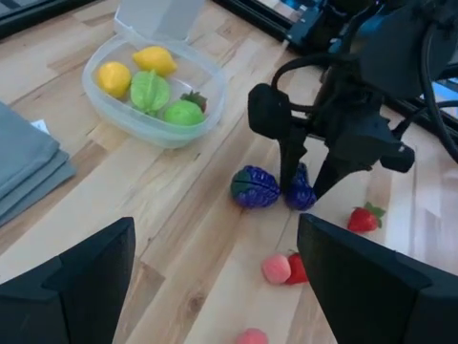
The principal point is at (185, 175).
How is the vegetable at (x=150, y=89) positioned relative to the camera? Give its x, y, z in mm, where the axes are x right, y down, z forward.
(-44, -105, 376)
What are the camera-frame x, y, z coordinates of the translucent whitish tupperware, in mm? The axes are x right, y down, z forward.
(-40, -53, 349)
